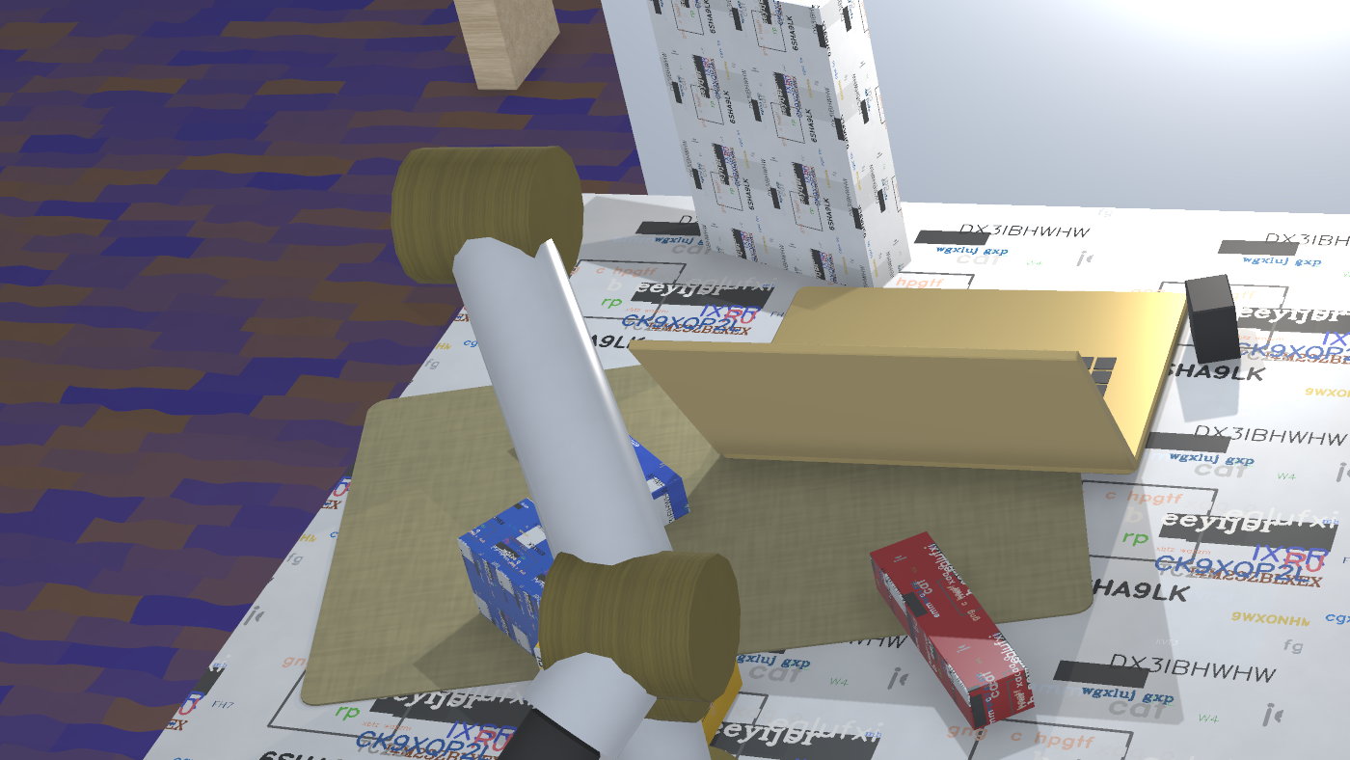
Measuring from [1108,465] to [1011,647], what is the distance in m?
0.245

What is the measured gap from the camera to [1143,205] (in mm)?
2848

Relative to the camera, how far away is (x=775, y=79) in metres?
2.473

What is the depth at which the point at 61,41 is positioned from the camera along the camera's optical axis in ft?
15.579

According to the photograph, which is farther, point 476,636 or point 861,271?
point 861,271

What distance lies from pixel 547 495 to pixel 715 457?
2.560ft

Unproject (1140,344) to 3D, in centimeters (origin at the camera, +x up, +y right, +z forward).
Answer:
(2.9, 38.3, 238.3)

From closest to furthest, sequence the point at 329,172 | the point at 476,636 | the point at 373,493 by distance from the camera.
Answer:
the point at 476,636 → the point at 373,493 → the point at 329,172

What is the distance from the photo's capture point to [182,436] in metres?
3.708

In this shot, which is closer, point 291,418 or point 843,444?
point 843,444

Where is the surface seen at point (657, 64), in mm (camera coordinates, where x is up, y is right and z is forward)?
(322, -18, 2956)

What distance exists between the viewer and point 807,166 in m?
2.511

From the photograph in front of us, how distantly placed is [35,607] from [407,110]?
3.734ft

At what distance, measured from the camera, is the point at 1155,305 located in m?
2.425

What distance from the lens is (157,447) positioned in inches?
145.60

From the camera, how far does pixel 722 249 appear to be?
104.38 inches

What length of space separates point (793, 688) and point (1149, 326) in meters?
0.485
